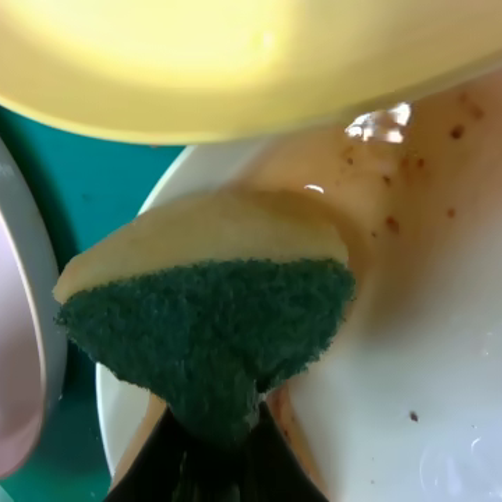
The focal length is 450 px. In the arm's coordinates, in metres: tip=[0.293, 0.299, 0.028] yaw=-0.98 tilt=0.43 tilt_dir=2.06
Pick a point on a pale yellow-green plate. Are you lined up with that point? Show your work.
Pale yellow-green plate: at (130, 70)
Where the gripper would land: (259, 346)
Error right in the picture ≈ -0.033 m
Error up in the picture ≈ 0.067 m
Picture right, in the arm's axes = (cos(yaw), sin(yaw)) = (cos(-0.98), sin(-0.98)) = (0.557, -0.830)
Picture up, in the arm's axes = (-sin(yaw), cos(yaw)) = (0.830, 0.557)
Move = error right × picture right + error up × picture up = -0.033 × (0.557, -0.830) + 0.067 × (0.830, 0.557) = (0.037, 0.065) m
New position = tip + move = (0.293, 0.299) + (0.037, 0.065) = (0.330, 0.364) m
Length of the move = √(0.037² + 0.065²) = 0.075 m
Lined up (within 0.02 m)? 0.075 ≥ 0.02, so no
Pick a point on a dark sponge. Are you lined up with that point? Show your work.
Dark sponge: at (205, 329)
Where the gripper would land: (259, 346)
Error right in the picture ≈ 0.005 m (measured in the arm's xy plane; from this camera angle, the point appears left of the landing spot)
Error up in the picture ≈ 0.029 m
Picture right, in the arm's axes = (cos(yaw), sin(yaw)) = (cos(-0.98), sin(-0.98)) = (0.557, -0.830)
Picture up, in the arm's axes = (-sin(yaw), cos(yaw)) = (0.830, 0.557)
Move = error right × picture right + error up × picture up = 0.005 × (0.557, -0.830) + 0.029 × (0.830, 0.557) = (0.027, 0.012) m
New position = tip + move = (0.293, 0.299) + (0.027, 0.012) = (0.320, 0.311) m
Length of the move = √(0.027² + 0.012²) = 0.030 m
Lined up (within 0.02 m)? 0.030 ≥ 0.02, so no
